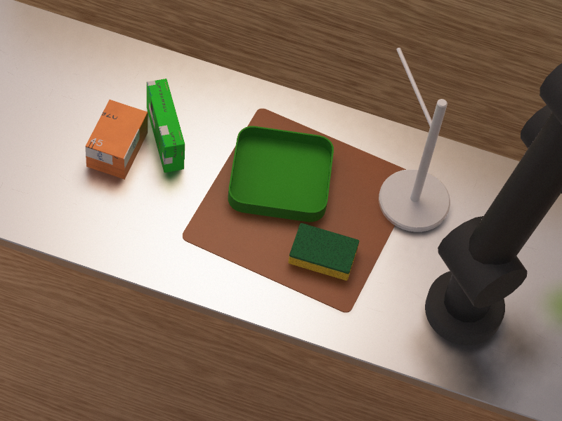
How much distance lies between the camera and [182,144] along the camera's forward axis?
9.031 feet

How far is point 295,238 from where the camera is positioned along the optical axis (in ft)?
8.94

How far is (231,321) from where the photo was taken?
8.793ft

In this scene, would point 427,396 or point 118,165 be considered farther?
point 427,396

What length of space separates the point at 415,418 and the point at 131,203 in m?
0.90

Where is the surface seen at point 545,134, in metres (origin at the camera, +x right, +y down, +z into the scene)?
(0.407, -0.117, 2.290)

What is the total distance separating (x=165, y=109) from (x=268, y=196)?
0.25 meters

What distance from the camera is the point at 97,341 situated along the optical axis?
130.96 inches

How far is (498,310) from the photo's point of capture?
8.777 ft

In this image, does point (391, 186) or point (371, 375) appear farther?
point (371, 375)

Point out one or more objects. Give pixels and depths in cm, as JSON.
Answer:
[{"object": "box", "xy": [116, 139], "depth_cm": 276.6}]

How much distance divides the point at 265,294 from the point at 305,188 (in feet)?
0.79

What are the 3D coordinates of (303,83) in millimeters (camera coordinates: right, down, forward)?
(52, -287, 3367)

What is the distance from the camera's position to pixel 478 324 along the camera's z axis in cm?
265.7

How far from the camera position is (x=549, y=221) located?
282.7 centimetres

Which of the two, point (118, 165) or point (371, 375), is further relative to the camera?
point (371, 375)

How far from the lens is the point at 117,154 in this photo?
108.22 inches

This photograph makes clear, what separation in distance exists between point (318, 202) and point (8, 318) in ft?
2.97
